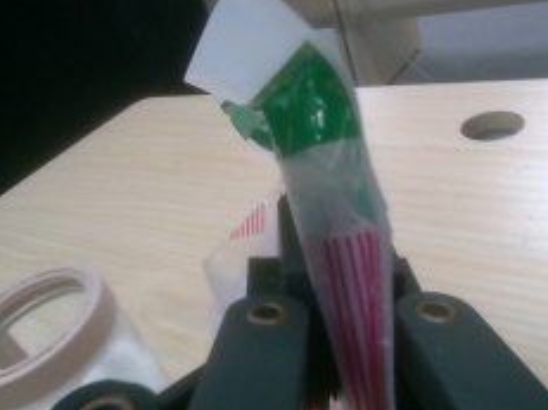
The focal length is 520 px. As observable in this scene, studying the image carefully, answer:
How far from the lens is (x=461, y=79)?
1.772 m

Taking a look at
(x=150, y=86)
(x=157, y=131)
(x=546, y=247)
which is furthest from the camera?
(x=150, y=86)

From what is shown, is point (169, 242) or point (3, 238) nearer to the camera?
point (169, 242)

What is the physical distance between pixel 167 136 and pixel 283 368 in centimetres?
56.3

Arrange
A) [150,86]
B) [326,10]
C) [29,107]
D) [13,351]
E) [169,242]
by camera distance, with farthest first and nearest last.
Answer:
[326,10] > [150,86] > [29,107] > [169,242] > [13,351]

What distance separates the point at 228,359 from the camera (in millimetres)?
65

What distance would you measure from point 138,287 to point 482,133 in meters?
0.299

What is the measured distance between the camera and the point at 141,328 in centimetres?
35.0

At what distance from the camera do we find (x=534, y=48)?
1582mm

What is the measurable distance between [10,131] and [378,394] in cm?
107.8

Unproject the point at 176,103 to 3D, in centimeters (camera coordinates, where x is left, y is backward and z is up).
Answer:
(13.1, -69.1, 13.8)

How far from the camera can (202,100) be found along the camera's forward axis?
66.6 centimetres

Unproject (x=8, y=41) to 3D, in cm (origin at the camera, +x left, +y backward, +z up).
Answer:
(51.6, -98.4, 31.8)

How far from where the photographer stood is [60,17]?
3.513 ft

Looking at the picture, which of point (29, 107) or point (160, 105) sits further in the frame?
point (29, 107)

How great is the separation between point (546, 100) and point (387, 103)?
141mm

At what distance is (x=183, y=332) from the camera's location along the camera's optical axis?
0.334m

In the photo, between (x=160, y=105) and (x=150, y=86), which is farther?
(x=150, y=86)

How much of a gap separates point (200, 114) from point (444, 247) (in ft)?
1.264

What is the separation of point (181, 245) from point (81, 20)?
35.16 inches

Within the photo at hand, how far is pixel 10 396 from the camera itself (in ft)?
0.707

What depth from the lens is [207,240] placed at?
1.344 feet

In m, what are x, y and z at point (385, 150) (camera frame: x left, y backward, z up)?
(-0.094, -0.433, 0.046)
